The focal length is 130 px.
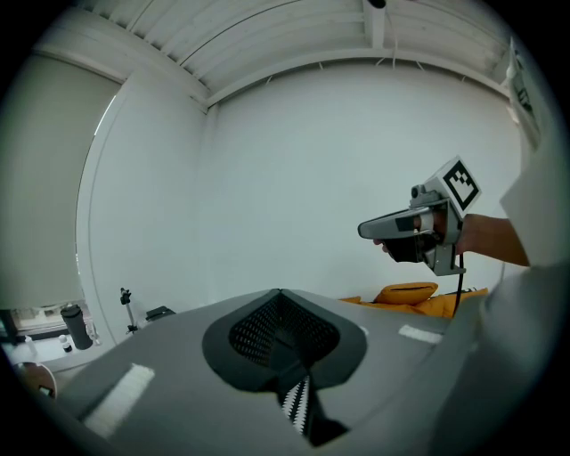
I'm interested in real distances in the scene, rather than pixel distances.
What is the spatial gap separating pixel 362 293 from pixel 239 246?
3.386ft

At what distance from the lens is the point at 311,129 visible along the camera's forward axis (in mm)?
954

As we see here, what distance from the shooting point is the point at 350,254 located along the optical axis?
846 mm

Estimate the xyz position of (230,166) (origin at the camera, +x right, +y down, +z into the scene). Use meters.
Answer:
(-0.537, -0.586, 1.202)

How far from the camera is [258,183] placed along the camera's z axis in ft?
3.572

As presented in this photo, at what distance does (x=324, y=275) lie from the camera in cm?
89.4

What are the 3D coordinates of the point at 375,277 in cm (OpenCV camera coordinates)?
(61.4, 34.6, 78.2)

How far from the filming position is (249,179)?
112.0 cm

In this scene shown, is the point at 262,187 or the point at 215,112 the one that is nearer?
the point at 262,187

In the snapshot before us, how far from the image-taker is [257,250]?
3.502 feet

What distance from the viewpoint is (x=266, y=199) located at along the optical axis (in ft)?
3.474

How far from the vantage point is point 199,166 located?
1301 millimetres

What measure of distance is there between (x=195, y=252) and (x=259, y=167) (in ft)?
3.519

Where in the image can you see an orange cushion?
[404, 293]

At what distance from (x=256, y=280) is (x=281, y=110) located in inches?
61.95

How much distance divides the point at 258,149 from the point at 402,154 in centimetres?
117.0

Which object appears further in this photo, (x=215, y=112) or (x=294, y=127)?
(x=215, y=112)

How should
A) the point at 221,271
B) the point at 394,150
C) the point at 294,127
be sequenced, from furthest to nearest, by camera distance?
the point at 221,271 > the point at 294,127 > the point at 394,150
